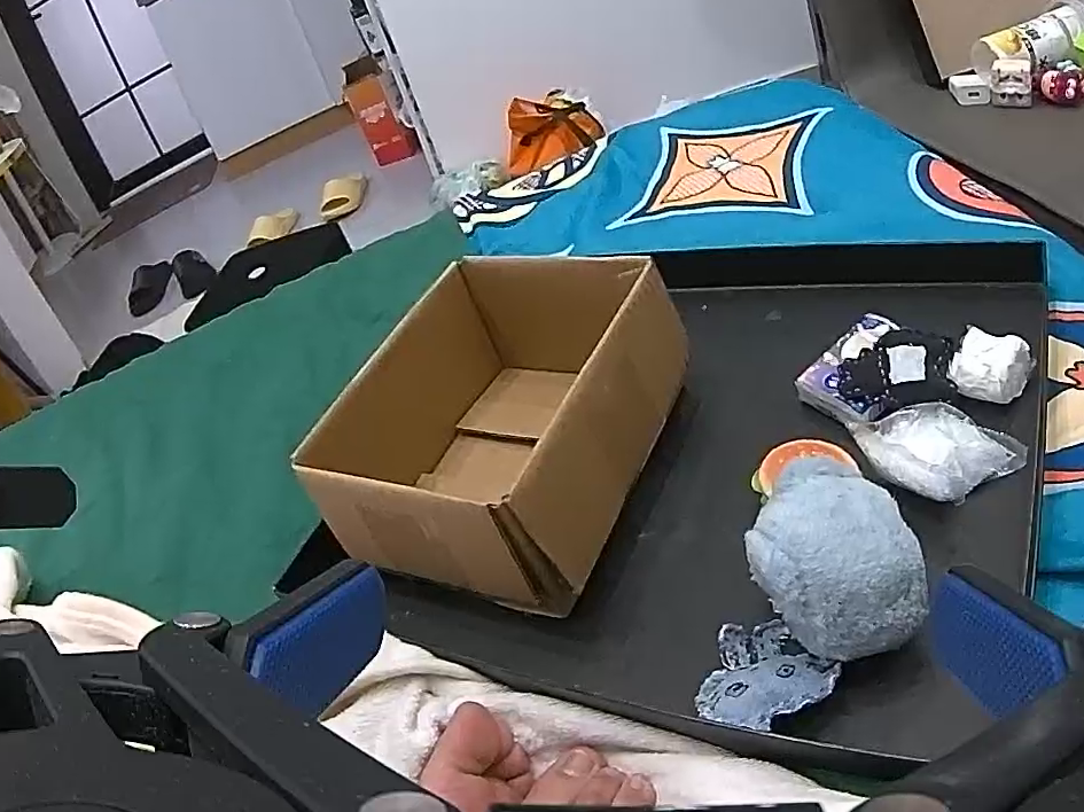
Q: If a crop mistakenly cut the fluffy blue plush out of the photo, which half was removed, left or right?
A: right
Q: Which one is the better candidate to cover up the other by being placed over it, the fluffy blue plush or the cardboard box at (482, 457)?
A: the cardboard box
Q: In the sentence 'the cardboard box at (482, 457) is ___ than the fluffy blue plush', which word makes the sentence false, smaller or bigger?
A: smaller
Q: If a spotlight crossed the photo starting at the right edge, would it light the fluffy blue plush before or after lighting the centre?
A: before
